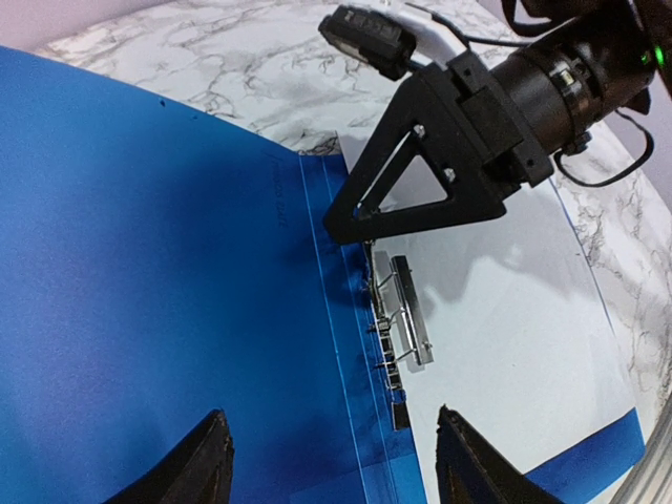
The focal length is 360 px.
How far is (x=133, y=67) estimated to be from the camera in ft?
0.95

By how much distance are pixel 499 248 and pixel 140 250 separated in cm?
26.5

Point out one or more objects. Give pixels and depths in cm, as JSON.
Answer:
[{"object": "clip", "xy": [404, 315], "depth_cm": 20.7}]

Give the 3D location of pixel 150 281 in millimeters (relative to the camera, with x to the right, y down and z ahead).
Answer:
(-116, 23, 207)

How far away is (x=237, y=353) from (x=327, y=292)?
6.8 centimetres

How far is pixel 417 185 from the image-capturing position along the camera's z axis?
0.916 feet

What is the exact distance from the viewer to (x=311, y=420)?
0.19 m

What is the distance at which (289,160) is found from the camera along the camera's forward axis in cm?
26.5

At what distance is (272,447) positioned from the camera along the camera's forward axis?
17.9 centimetres

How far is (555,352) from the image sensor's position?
0.23m

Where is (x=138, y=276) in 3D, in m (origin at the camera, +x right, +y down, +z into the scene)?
(-0.125, 0.019, 0.207)

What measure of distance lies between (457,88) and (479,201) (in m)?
0.05

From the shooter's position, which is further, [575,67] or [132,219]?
[132,219]

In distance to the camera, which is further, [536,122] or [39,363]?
[39,363]

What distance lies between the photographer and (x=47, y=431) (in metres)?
0.15

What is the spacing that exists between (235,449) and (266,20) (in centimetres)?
42.0

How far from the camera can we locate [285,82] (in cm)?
30.9

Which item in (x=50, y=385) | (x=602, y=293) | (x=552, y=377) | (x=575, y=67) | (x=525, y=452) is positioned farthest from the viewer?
(x=602, y=293)
